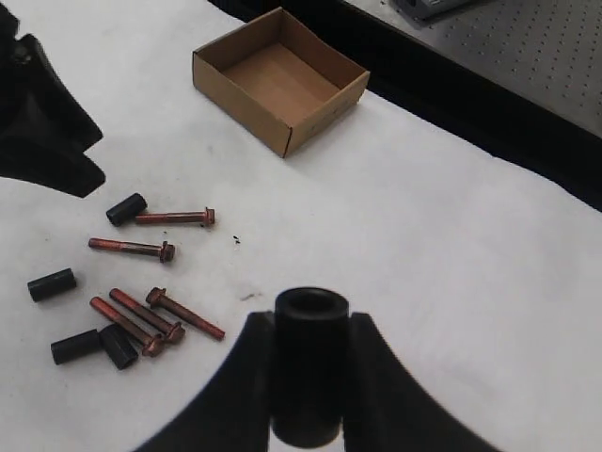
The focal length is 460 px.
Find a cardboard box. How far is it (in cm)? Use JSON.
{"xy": [240, 99], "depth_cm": 49.6}
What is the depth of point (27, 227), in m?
0.412
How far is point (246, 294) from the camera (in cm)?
43.0
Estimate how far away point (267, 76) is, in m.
0.574
